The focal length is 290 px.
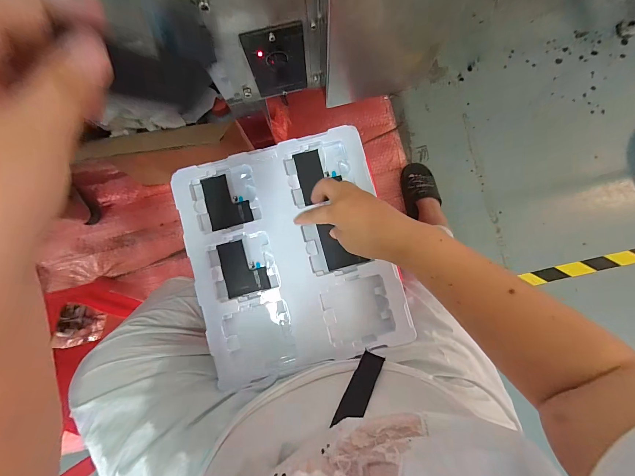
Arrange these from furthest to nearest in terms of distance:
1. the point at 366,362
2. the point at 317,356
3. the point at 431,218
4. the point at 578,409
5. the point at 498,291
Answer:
1. the point at 431,218
2. the point at 317,356
3. the point at 366,362
4. the point at 498,291
5. the point at 578,409

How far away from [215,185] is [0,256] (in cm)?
30.6

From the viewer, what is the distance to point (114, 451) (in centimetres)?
35.4

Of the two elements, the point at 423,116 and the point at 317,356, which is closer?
the point at 317,356

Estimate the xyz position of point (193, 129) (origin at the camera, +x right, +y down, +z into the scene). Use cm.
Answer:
(-28.1, -24.5, 66.5)

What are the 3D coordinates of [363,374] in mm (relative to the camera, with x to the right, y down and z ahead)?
(47, 141, 304)

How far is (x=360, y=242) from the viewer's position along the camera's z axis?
31.0 cm

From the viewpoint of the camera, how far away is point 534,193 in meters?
0.931

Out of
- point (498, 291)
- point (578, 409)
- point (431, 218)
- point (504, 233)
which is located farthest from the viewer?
point (504, 233)

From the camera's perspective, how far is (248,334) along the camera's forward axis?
16.33 inches

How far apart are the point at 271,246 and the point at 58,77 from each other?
0.303 meters

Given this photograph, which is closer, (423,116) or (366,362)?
(366,362)

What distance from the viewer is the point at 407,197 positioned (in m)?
0.936

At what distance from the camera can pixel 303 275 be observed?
41.5 centimetres

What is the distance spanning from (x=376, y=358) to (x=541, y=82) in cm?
114.5

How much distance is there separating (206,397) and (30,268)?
31.1 cm

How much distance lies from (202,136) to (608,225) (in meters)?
1.232

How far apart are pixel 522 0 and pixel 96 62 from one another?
138.0 centimetres

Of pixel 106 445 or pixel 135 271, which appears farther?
pixel 135 271

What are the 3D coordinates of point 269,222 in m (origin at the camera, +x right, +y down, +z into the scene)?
(-0.068, -0.022, 0.418)

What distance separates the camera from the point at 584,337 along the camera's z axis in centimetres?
21.7

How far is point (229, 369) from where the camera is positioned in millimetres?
406

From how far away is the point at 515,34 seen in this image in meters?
1.002
